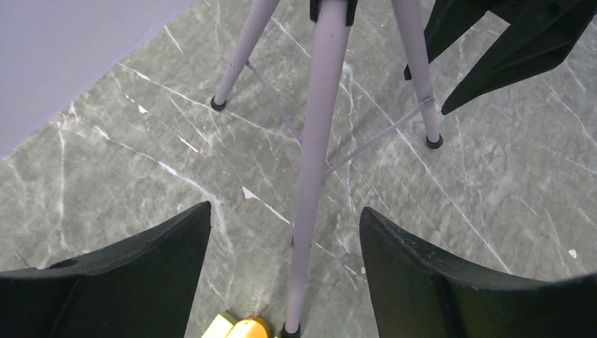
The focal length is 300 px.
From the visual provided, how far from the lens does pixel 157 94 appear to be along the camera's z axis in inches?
16.83

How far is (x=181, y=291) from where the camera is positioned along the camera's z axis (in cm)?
10.8

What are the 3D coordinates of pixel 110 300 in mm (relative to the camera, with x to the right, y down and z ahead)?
(-41, 29, 67)

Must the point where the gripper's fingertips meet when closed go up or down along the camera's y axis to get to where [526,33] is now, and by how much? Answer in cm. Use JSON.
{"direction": "up", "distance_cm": 9.5}

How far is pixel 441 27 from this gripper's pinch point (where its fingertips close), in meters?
0.169

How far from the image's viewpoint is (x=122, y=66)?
1.460 feet

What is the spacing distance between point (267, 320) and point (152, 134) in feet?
0.906

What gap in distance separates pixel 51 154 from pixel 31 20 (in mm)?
160

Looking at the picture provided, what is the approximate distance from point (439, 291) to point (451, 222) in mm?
334

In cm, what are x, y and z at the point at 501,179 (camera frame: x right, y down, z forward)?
(25.8, 1.1, 38.1)

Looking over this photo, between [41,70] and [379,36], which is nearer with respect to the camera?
[41,70]

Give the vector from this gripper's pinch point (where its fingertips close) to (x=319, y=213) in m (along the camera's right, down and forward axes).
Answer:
(0.033, 0.034, 0.217)

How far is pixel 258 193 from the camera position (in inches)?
14.75

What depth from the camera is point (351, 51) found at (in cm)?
45.5

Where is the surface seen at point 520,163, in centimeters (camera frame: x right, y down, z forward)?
(28.8, -1.0, 38.9)

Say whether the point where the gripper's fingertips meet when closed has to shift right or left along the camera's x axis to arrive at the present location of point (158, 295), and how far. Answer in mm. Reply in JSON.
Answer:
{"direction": "left", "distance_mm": 36}

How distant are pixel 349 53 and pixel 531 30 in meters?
0.308

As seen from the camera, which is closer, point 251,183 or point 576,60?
point 251,183

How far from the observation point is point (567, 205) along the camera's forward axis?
36.8 cm

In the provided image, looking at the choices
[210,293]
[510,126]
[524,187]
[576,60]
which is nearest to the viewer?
[210,293]

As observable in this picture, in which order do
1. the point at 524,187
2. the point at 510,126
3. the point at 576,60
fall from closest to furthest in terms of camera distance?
the point at 524,187, the point at 510,126, the point at 576,60

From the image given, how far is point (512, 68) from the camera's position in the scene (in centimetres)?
19.7

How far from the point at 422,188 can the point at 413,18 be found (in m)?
0.239

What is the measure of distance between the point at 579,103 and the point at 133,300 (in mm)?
570

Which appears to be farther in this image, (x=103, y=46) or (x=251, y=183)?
(x=103, y=46)

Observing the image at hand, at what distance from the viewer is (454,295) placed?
2.39 inches

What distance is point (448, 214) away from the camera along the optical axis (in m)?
0.365
